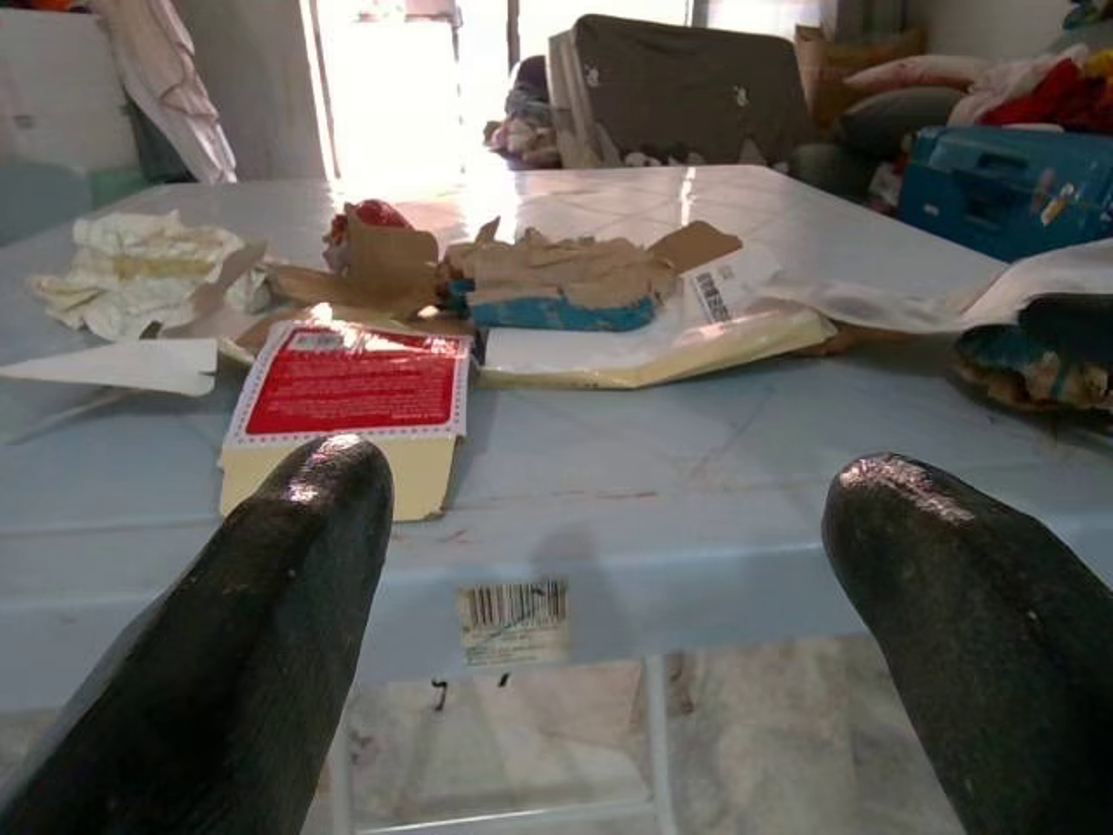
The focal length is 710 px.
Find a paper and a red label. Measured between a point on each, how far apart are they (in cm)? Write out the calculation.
Paper: at (179, 366), depth: about 27.2 cm
Red label: at (334, 378), depth: about 27.7 cm
Offset in the image plane: about 5.9 cm
Depth offset = 27.7 - 27.2 = 0.5 cm
Distance = sqrt(offset in the image plane^2 + depth offset^2) = sqrt(5.9^2 + 0.5^2) = 5.9 cm
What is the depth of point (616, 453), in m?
0.27
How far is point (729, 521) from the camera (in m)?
0.23
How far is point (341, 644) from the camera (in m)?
0.08
